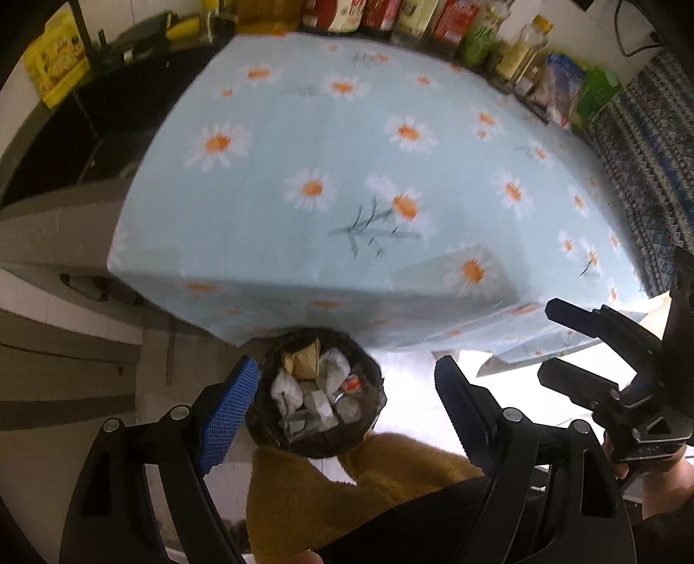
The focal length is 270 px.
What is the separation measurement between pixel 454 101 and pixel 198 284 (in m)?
0.378

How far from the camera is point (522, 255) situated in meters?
0.221

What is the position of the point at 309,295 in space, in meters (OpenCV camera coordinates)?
(-0.028, 0.004, 0.199)

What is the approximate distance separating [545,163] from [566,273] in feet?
0.617

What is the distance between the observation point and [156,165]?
176 millimetres

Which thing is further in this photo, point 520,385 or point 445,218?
point 520,385

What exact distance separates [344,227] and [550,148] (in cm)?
42.5

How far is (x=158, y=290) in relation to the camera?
0.648ft

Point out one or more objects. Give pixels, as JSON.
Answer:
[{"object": "yellow box", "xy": [54, 65]}]

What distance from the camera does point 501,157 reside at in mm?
261

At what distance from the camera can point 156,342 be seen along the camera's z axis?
2.894 feet

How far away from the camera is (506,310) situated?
23.2 centimetres

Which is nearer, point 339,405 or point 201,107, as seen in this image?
point 201,107

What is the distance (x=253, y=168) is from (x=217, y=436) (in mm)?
192

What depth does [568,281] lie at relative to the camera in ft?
0.754

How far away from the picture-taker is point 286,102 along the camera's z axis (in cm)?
22.1

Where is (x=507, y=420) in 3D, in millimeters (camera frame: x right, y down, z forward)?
(50, 41, 67)

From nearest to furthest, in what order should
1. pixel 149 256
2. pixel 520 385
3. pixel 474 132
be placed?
pixel 149 256
pixel 474 132
pixel 520 385
